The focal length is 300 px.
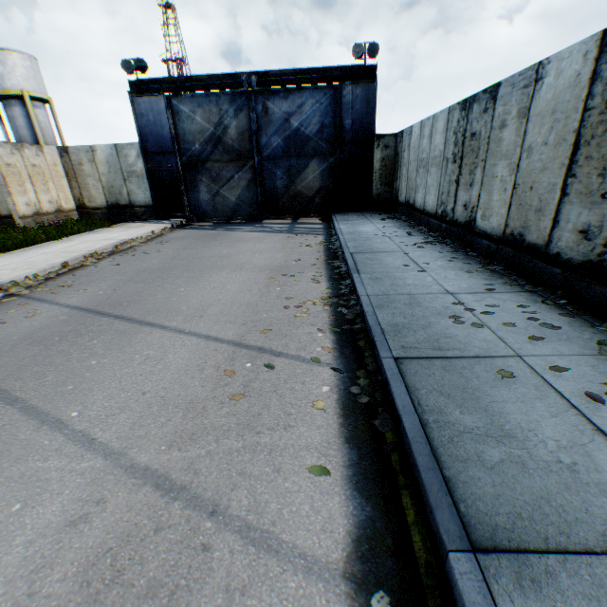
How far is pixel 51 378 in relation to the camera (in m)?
3.63

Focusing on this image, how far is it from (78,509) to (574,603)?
117 inches

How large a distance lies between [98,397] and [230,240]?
8440mm

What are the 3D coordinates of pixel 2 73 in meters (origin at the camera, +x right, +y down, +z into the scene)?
(-25.49, -19.47, 25.69)

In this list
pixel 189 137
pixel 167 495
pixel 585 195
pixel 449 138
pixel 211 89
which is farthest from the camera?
pixel 189 137

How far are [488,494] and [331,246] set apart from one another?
8.14 m

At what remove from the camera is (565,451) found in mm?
2191

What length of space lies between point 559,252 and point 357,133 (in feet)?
38.8

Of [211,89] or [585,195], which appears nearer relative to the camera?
[585,195]

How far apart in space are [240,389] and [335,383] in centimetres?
104

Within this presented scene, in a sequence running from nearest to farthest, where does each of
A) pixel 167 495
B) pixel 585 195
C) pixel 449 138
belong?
pixel 167 495 → pixel 585 195 → pixel 449 138

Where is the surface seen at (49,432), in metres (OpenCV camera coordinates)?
(-2.38, 1.21, 2.85)

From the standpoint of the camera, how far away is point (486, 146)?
21.6 ft

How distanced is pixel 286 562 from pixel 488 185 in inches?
292

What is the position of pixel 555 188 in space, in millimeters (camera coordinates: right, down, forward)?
(3886, -1778, 4684)

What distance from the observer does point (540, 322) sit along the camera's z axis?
3.89 metres

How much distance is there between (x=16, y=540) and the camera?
1.99 m

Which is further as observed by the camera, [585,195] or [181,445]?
[585,195]

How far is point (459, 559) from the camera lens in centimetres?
162

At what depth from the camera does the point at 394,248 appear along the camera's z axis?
7977 mm

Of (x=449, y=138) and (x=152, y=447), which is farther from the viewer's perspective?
(x=449, y=138)

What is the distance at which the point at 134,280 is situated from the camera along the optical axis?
7094mm

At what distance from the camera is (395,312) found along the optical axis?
4.44 metres
